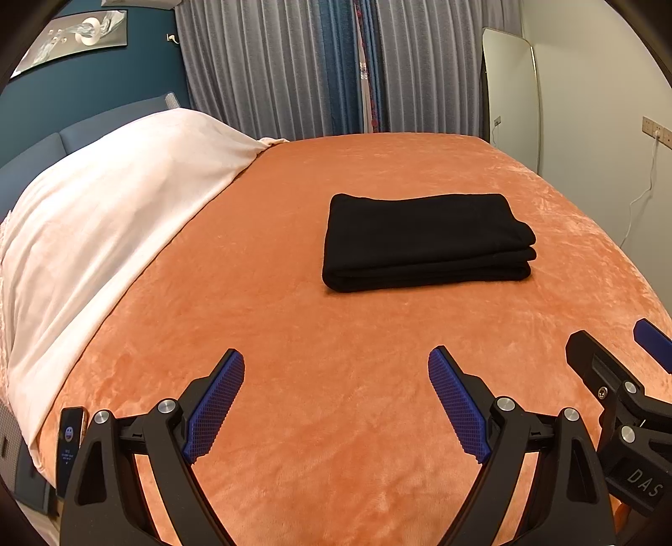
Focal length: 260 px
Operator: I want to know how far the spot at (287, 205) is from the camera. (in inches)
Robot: Roughly 25in.
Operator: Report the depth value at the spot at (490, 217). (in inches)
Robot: Roughly 15in.
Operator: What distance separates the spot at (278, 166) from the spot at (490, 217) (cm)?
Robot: Roughly 85cm.
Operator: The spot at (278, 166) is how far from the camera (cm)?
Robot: Roughly 98cm.
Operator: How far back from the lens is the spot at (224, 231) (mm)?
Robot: Roughly 578mm.
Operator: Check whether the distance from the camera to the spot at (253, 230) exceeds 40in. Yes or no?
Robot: No.
